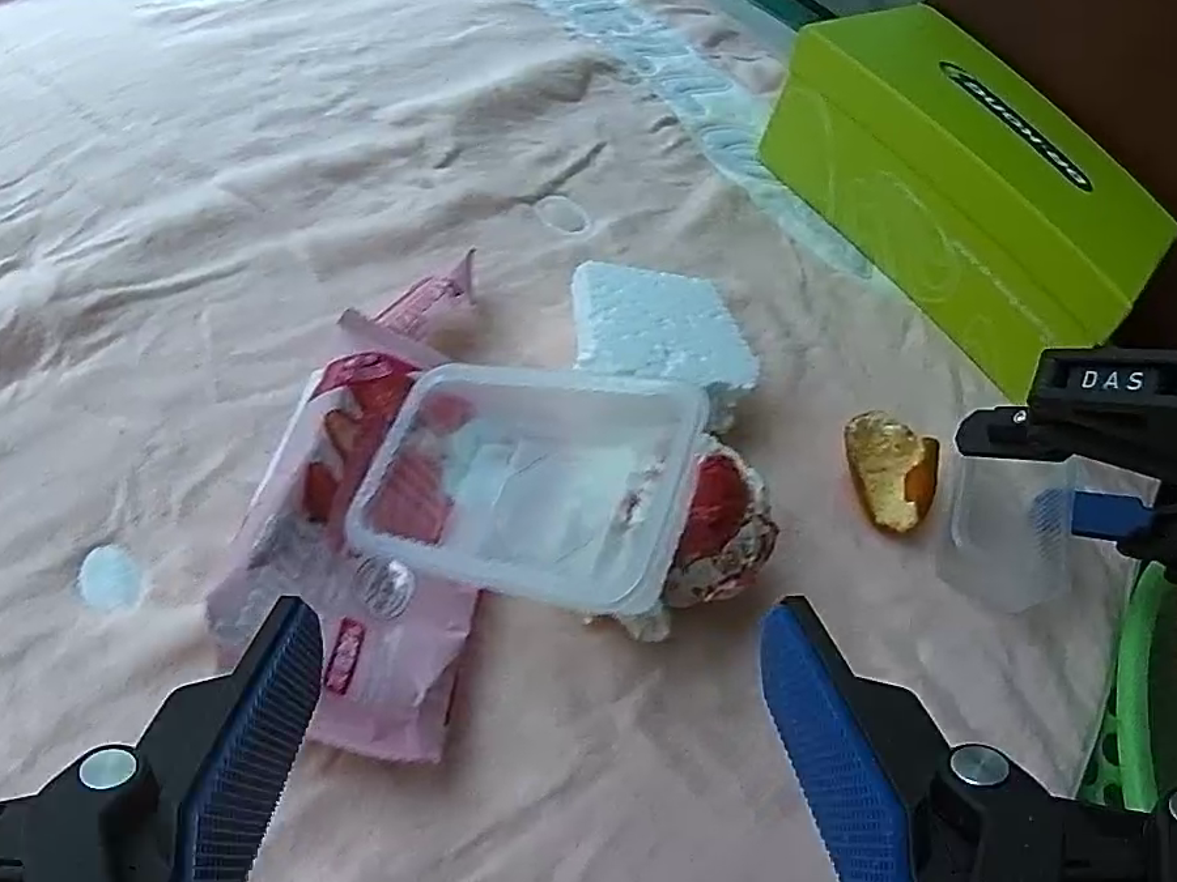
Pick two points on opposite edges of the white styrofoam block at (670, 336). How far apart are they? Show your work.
True span ≈ 7.0 cm
Opposite edges: (572, 292), (758, 376)
Span in the image = √((758 − 572)² + (376 − 292)²) = 204 px
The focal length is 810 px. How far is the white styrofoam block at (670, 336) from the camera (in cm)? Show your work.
Depth = focal length × true span ÷ span in the image = 810 × 7.0 ÷ 204 = 27.8 cm
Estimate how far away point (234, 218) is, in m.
0.288
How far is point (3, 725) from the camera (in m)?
0.162
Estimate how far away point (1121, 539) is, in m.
0.245
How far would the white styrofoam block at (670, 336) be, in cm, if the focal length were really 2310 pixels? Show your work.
Depth = focal length × true span ÷ span in the image = 2310 × 7.0 ÷ 204 = 79.3 cm
